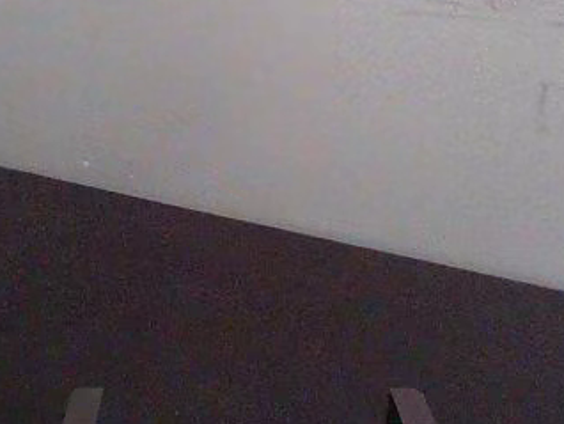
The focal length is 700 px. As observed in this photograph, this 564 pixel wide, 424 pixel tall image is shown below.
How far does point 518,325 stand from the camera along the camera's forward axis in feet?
1.231

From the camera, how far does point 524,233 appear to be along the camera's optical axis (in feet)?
1.345

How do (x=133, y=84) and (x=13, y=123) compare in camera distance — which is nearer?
(x=133, y=84)

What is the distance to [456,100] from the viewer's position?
0.378m

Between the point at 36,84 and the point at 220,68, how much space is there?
0.120m

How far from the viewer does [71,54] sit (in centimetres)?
40.2

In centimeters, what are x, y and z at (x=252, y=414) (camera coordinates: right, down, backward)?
(-1.3, 8.7, -30.4)

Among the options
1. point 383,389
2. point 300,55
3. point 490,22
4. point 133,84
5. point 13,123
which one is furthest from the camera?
point 13,123

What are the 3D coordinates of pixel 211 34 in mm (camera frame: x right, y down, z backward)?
(-39, -98, -382)

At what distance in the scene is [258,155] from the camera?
0.414 m

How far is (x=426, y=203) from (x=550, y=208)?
66 mm

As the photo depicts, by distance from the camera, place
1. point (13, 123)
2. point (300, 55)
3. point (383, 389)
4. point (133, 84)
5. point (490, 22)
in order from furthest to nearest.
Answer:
1. point (13, 123)
2. point (133, 84)
3. point (300, 55)
4. point (490, 22)
5. point (383, 389)

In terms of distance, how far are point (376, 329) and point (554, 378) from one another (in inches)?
3.37

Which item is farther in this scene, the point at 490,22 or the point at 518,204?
the point at 518,204

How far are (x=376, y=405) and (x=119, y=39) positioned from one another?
9.48 inches

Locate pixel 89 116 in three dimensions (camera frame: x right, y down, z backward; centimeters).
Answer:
(-11.9, -5.9, -42.1)

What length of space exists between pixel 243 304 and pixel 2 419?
0.129 metres

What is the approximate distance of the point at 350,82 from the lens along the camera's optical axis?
38.2 centimetres

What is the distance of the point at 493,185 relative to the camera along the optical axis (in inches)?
15.69

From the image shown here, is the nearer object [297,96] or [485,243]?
[297,96]

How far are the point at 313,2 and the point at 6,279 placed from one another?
0.214 m

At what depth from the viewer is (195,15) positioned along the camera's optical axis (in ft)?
1.239

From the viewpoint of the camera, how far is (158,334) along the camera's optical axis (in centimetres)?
33.3
